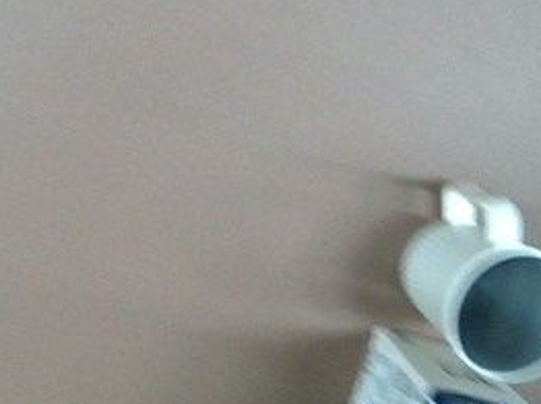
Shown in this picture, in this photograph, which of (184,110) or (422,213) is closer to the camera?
(184,110)

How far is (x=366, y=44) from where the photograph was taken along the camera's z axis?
56.1 centimetres

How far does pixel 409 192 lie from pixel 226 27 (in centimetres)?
17.6

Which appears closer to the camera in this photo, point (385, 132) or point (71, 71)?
point (71, 71)

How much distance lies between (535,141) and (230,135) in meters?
0.219

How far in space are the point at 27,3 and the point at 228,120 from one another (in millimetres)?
159

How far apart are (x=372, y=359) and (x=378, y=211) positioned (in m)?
0.108

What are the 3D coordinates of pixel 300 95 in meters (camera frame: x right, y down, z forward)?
(0.020, -0.075, 0.561)

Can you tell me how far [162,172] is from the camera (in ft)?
1.827

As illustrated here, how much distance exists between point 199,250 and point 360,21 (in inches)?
7.72

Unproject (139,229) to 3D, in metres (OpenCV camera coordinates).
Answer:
(-0.093, 0.019, 0.562)

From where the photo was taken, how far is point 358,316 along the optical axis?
59.9cm

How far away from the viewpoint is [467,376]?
53.5cm

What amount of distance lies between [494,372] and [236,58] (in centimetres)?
26.1

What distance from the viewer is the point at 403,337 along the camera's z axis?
0.594 metres

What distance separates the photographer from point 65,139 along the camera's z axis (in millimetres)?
542

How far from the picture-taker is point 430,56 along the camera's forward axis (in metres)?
0.570

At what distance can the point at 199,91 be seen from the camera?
0.550 metres

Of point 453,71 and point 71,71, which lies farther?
point 453,71

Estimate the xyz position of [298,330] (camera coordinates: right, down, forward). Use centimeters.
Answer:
(1.9, 9.3, 59.4)

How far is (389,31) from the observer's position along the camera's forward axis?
562 mm
